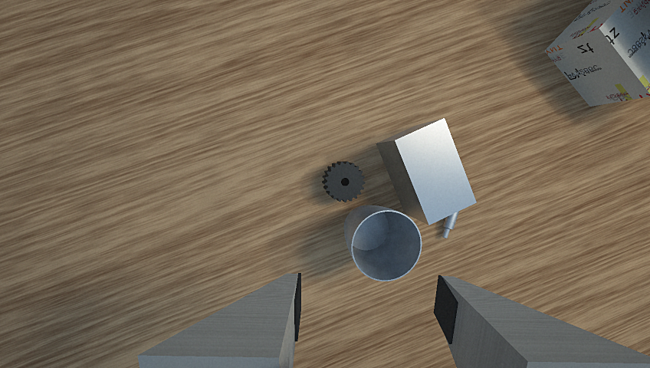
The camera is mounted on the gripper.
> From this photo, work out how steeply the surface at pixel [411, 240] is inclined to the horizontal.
87°.
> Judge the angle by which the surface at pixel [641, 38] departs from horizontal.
0°.
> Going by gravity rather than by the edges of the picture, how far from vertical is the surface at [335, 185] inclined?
90°.
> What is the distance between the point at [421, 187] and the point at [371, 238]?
8.1 cm.
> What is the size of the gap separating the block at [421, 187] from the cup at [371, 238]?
1.4 cm.
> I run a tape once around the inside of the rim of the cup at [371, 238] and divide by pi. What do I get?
5.5 cm.
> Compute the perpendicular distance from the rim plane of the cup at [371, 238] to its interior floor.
6.5 cm.
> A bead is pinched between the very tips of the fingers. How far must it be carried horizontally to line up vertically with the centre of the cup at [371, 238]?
5.0 cm.
